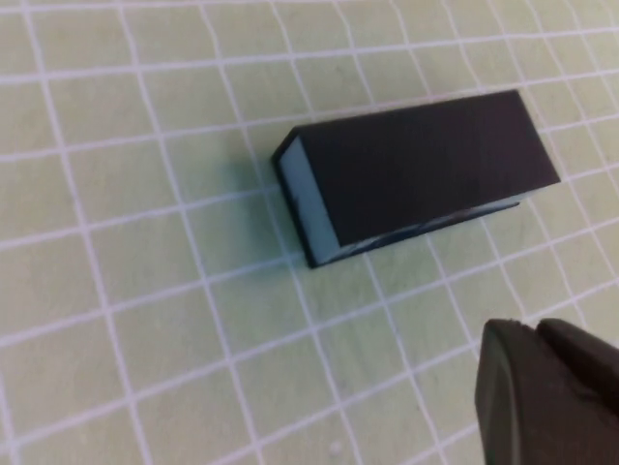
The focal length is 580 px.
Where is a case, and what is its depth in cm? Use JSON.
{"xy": [416, 174], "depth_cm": 31.7}
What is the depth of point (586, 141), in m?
0.47
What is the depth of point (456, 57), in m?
0.43
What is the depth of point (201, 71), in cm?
34.1
